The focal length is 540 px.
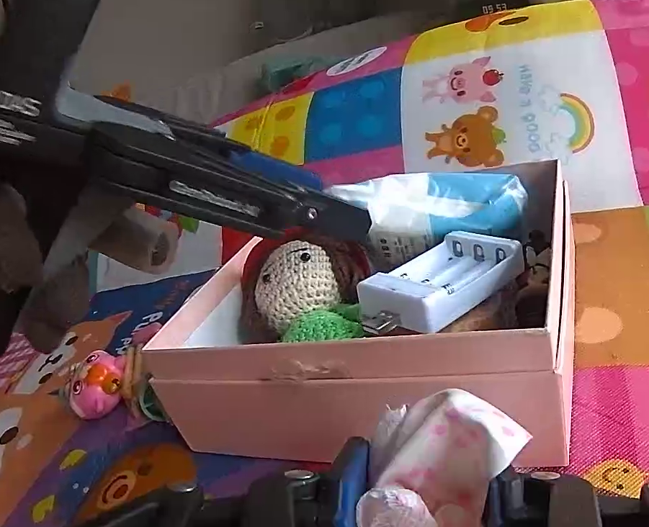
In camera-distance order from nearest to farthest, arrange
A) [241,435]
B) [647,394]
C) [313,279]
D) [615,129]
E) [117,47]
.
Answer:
1. [647,394]
2. [241,435]
3. [313,279]
4. [615,129]
5. [117,47]

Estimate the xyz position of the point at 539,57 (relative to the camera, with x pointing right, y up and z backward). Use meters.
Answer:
(0.188, 0.195, -0.440)

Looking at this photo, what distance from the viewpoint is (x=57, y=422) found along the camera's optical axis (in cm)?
37.1

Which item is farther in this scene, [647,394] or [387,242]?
[387,242]

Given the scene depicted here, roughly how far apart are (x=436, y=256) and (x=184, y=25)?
1.440 meters

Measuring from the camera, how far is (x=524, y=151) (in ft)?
1.428

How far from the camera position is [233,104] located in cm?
125.4

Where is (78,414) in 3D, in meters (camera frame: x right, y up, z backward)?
(-0.181, -0.101, -0.347)

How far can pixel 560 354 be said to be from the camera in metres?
0.179

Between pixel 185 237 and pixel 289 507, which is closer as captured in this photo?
pixel 289 507

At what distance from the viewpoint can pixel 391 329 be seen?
0.246m

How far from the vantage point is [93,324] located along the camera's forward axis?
21.11 inches

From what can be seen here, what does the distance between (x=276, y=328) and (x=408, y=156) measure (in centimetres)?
24.6

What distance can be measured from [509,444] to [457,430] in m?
0.012

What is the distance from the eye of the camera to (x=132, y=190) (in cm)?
20.0

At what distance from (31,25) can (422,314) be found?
0.200 metres

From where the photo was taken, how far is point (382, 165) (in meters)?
0.487

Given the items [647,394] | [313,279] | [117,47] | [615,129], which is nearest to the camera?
[647,394]

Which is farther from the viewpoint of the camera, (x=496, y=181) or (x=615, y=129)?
(x=615, y=129)

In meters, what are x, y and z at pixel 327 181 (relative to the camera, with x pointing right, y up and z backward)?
(0.002, 0.078, -0.510)

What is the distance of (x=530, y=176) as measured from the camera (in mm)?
329

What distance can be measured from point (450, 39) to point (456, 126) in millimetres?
120

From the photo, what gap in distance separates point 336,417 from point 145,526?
150mm
